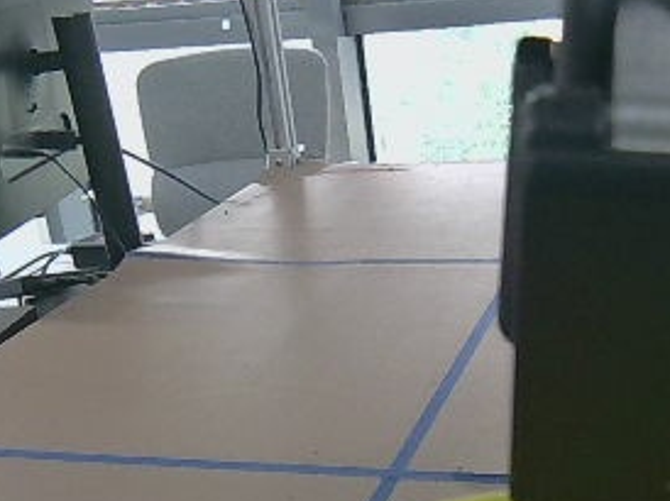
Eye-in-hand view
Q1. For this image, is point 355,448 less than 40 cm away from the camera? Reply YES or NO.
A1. NO.

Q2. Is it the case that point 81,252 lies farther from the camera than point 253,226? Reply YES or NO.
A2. YES.

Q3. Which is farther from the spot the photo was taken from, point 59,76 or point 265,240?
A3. point 59,76

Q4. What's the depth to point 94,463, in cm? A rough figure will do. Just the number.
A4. 72

